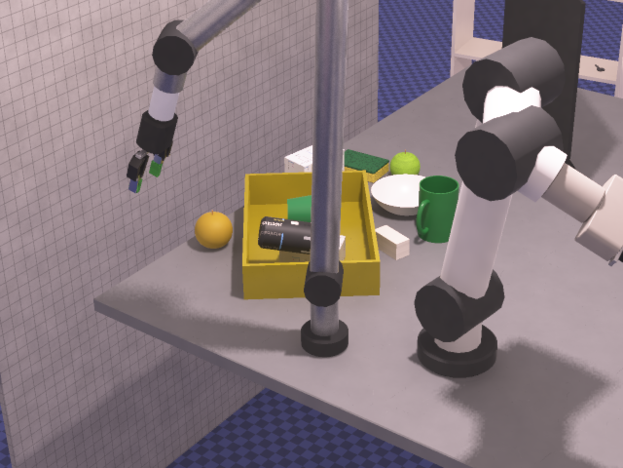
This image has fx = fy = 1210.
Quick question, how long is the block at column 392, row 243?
about 0.08 m
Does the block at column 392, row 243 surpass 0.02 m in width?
yes
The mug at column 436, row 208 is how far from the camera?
about 2.45 m
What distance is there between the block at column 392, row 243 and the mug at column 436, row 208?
about 0.12 m
